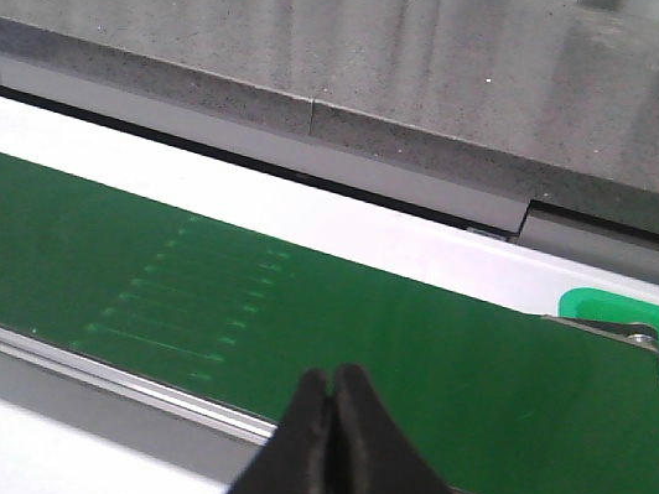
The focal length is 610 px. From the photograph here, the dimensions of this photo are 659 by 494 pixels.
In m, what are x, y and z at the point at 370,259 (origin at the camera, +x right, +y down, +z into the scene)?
(0.038, 0.011, 0.550)

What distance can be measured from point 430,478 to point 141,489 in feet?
1.059

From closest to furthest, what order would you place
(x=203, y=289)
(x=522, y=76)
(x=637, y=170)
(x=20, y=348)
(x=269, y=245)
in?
1. (x=20, y=348)
2. (x=203, y=289)
3. (x=269, y=245)
4. (x=637, y=170)
5. (x=522, y=76)

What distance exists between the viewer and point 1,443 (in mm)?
362

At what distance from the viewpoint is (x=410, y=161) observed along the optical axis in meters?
0.578

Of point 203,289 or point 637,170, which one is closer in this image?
point 203,289

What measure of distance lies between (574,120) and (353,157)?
0.228 metres

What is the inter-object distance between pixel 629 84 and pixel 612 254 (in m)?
0.262

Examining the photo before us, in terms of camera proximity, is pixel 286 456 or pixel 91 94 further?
pixel 91 94

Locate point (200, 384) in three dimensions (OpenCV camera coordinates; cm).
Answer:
(-7.0, 7.5, 33.3)

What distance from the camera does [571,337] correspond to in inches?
15.79

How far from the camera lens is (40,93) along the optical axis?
67.1cm

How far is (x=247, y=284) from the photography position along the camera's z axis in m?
0.402

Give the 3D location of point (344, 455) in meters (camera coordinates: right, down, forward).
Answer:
(0.002, 0.029, 0.085)

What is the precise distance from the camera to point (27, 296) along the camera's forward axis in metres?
0.367

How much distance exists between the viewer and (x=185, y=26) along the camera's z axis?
67.1 cm

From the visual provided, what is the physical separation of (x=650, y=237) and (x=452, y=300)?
0.867 feet

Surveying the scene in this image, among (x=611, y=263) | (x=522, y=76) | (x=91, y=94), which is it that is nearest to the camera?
(x=611, y=263)

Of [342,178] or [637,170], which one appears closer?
[637,170]

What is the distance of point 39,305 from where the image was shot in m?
0.363

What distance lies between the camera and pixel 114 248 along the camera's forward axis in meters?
0.412

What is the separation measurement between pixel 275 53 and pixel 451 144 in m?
0.223

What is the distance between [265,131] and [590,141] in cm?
31.3
